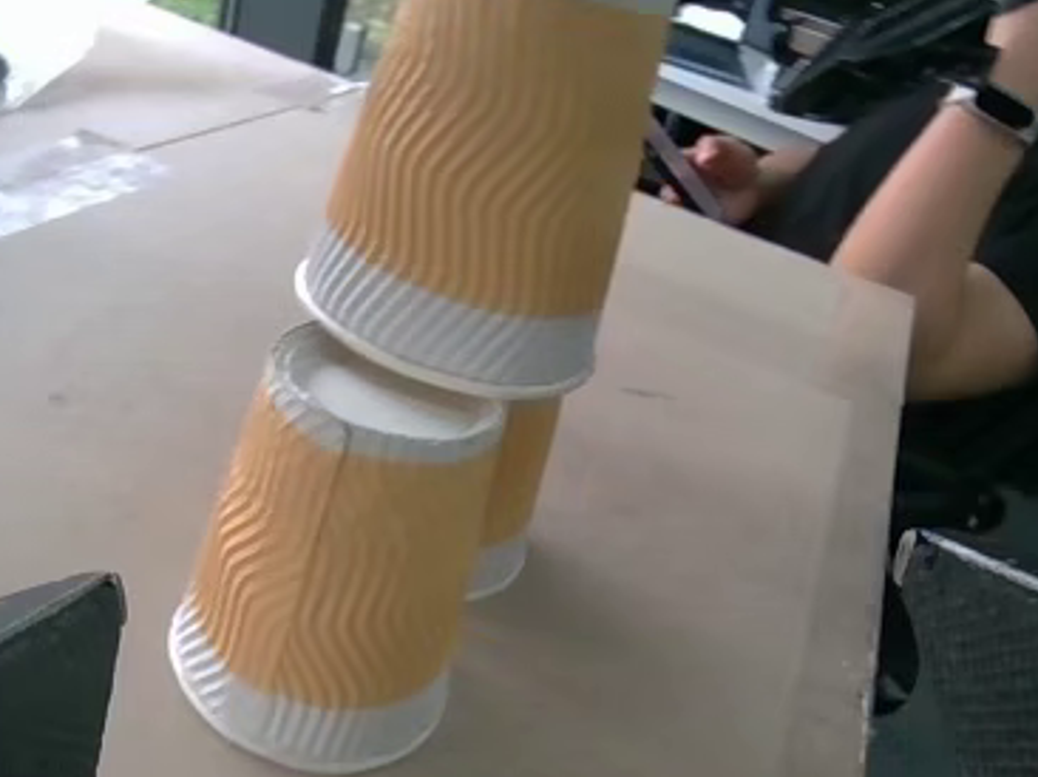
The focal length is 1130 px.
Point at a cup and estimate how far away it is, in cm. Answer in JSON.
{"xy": [319, 613], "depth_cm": 23.8}
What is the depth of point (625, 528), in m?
0.373
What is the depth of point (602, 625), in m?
0.326
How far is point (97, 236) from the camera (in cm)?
45.9
